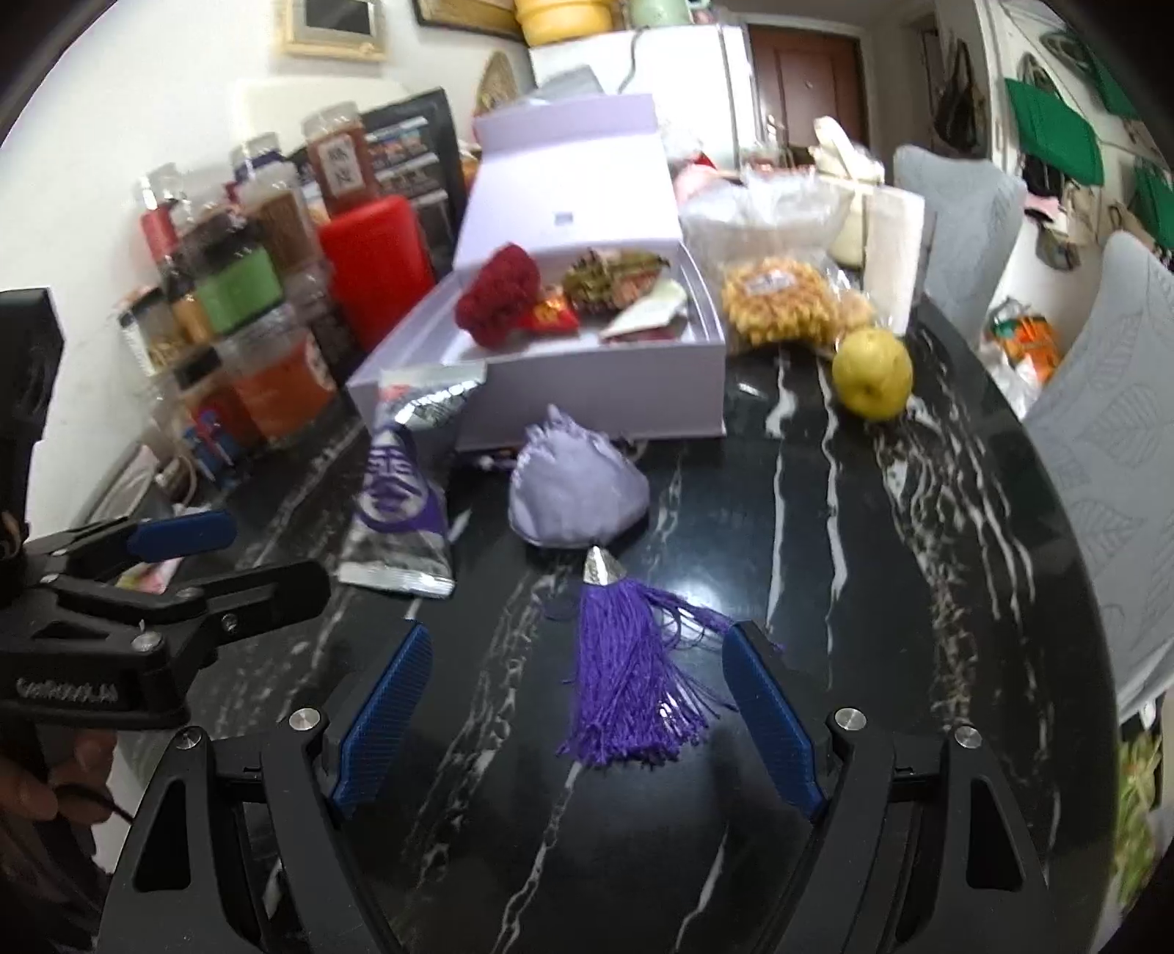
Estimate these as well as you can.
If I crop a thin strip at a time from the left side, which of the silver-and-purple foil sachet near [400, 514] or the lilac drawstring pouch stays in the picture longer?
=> The lilac drawstring pouch.
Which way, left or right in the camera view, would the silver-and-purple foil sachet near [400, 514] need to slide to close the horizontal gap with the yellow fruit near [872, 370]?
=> Right.
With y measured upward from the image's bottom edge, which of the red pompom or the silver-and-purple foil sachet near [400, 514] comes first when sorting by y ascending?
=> The silver-and-purple foil sachet.
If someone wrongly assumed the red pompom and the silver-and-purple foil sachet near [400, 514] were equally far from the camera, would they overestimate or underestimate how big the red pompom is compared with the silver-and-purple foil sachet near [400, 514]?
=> Underestimate.
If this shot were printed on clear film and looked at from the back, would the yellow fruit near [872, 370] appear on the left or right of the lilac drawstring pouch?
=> Left.
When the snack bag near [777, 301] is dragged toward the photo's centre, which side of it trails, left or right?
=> Right.
